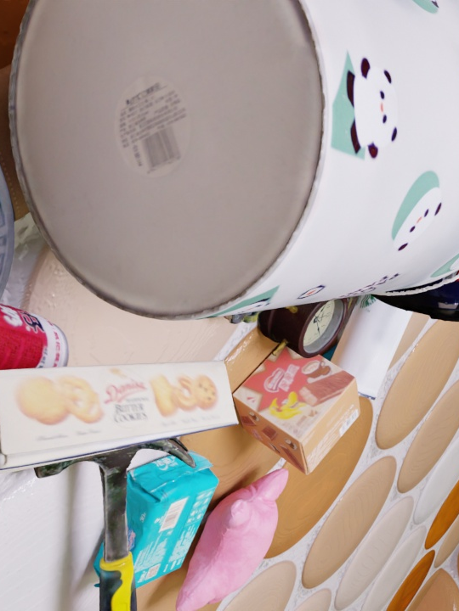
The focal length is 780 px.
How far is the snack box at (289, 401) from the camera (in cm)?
82.5
